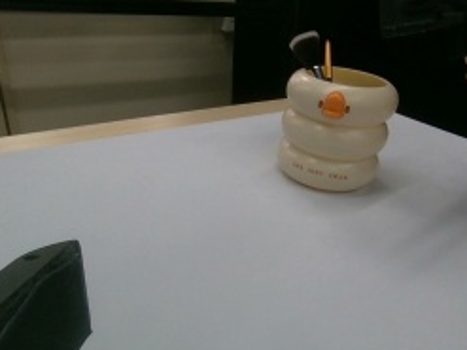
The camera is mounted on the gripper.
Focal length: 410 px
(1) A vertical line starts at the photo's centre and slides sideways. To cross the brush at pixel [305, 44] before reaching a side edge, which way should it slide, right or left? Return JSON.
Solution: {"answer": "right"}
(2) If you read the photo like a line of Hebrew text, does the cup at pixel [335, 118] come after or before the middle? Return JSON.
Solution: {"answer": "before"}
(3) If only the right half of the picture were kept, would the brush at pixel [305, 44] be cropped out? Return JSON.
Solution: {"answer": "no"}
